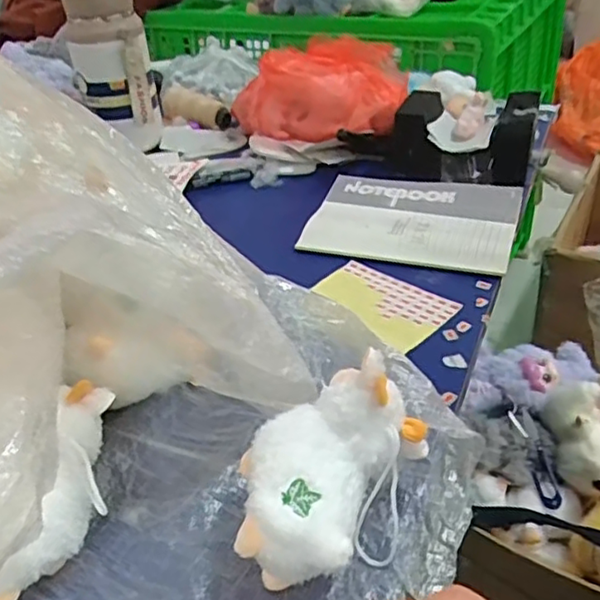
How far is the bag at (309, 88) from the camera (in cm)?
83.2
